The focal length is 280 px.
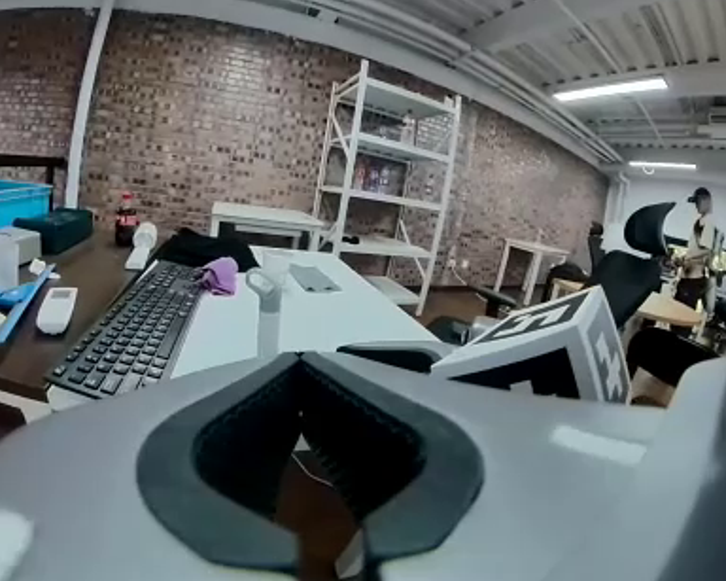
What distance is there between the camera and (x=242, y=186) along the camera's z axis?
2098 millimetres

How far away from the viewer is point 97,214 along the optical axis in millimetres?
1573

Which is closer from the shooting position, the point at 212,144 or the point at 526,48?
the point at 212,144

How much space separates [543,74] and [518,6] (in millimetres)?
1535

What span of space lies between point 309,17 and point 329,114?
948 millimetres

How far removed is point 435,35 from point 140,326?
9.614 ft

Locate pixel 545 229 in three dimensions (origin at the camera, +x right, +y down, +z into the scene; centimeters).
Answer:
(302.2, -84.3, 443.3)

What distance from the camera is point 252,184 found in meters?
2.133

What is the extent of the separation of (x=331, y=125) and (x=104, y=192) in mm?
2038

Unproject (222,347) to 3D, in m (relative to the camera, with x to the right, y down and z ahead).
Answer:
(-0.204, 0.093, 0.396)

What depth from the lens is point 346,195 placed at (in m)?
1.941

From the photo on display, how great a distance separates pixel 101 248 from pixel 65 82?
85.31 inches

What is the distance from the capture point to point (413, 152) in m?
2.067

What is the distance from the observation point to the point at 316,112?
2.168m

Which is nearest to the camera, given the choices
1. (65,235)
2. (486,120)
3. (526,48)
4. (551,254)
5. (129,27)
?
(65,235)

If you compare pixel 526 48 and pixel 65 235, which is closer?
pixel 65 235

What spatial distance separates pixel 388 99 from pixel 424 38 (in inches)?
31.29

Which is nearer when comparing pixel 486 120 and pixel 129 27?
pixel 129 27

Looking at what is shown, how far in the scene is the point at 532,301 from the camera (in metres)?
3.906

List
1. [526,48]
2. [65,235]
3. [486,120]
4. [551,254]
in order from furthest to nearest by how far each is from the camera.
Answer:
1. [551,254]
2. [486,120]
3. [526,48]
4. [65,235]

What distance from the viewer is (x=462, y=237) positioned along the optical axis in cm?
347.2

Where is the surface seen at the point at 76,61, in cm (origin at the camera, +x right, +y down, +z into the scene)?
(-217.8, -169.1, 100.6)

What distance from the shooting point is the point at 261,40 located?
5.523 feet
